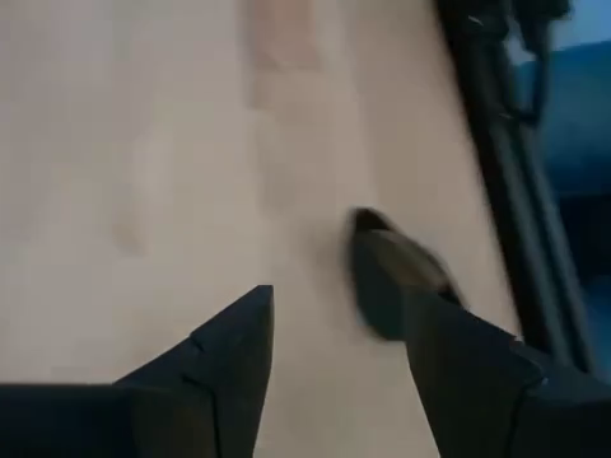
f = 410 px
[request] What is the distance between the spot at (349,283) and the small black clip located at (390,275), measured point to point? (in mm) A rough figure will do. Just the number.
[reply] 21
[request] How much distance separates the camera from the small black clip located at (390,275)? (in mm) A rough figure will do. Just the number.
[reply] 142
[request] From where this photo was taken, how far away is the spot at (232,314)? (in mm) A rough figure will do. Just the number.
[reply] 84
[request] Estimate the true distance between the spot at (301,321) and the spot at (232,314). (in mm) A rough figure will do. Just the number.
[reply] 71
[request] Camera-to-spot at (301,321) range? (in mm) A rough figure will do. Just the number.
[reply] 152
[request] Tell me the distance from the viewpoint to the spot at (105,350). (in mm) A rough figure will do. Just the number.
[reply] 140
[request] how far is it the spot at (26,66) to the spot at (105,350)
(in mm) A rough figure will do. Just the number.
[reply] 120
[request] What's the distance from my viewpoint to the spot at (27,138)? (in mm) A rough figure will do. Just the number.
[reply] 157
